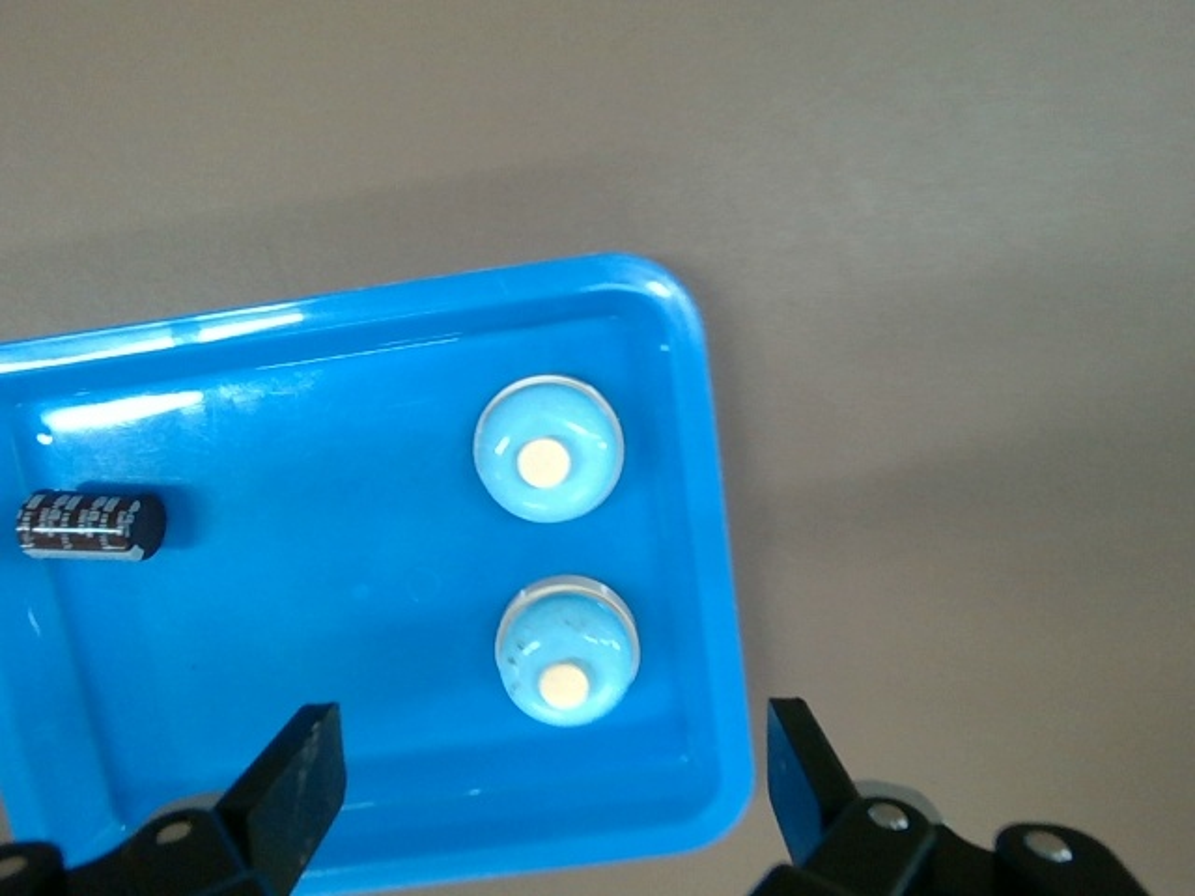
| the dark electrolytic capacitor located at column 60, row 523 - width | 2.6cm. |
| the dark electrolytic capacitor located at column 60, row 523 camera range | 29.6cm. |
